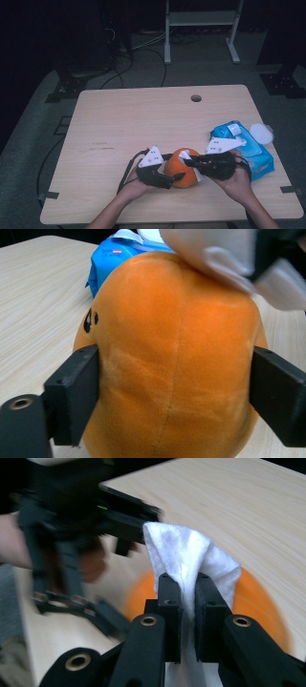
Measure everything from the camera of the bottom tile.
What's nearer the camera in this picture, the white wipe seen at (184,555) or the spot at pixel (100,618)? The white wipe seen at (184,555) is closest.
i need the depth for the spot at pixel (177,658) About 7.5 cm from the camera.
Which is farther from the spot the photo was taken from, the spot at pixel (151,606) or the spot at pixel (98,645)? Looks like the spot at pixel (98,645).
